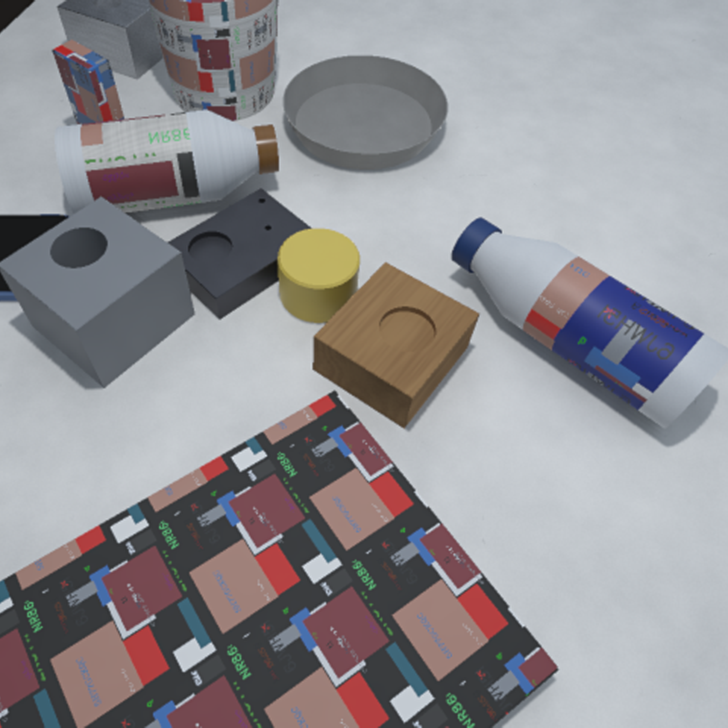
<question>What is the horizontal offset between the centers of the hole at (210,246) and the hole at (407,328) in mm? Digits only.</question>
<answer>131</answer>
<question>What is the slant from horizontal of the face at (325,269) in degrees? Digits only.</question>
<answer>0</answer>
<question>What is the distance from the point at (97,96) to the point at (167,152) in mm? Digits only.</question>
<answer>72</answer>
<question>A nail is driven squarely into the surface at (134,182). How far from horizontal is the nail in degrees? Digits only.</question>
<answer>17</answer>
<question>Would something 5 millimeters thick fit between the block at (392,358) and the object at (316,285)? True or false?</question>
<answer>True</answer>
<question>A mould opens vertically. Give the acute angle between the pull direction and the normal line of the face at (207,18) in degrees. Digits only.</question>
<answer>89</answer>
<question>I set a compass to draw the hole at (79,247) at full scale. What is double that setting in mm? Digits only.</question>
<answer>29</answer>
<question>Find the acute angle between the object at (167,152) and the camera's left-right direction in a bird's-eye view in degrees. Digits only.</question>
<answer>14</answer>
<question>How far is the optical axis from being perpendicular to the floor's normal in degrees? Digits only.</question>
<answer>56</answer>
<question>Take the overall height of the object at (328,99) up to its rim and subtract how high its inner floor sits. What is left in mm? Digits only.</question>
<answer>18</answer>
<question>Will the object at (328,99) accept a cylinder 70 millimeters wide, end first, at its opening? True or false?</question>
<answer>True</answer>
